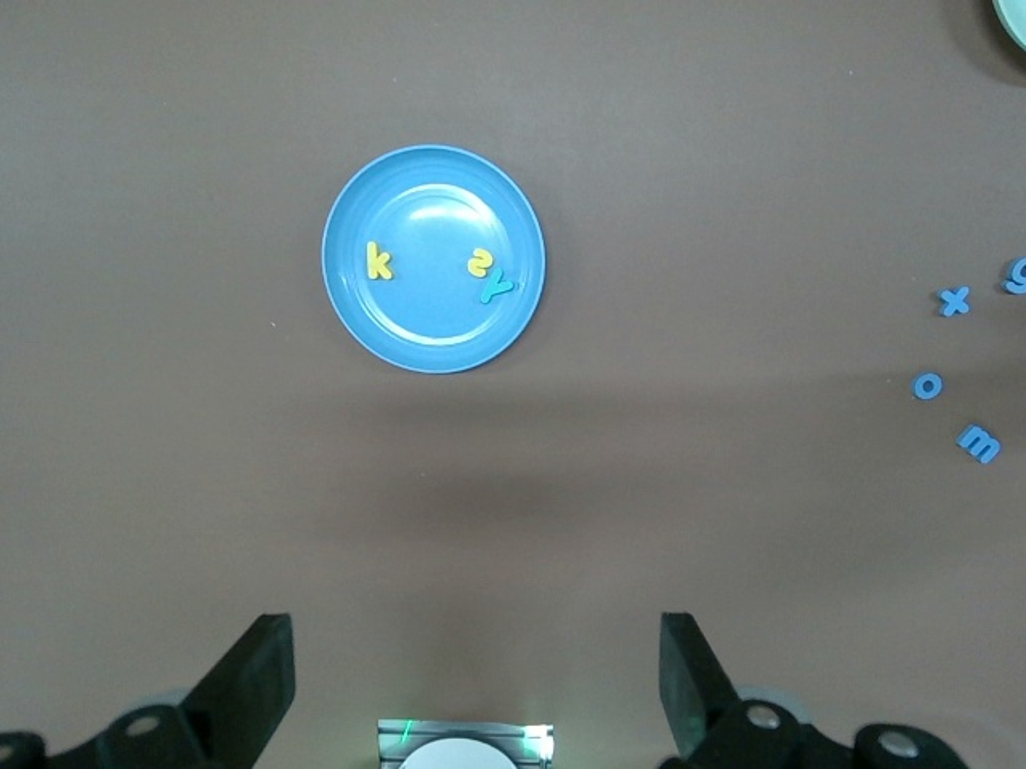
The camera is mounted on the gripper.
Prompt: I'm about to grab the blue plate at (433, 233). How wide is it? Tell me briefly.
Response: The blue plate at (433, 233) measures 19.7 cm across.

Prompt: depth from camera for the blue plate at (433, 233)
Tell me briefly.
Response: The distance between the lens and the blue plate at (433, 233) is 55.9 cm.

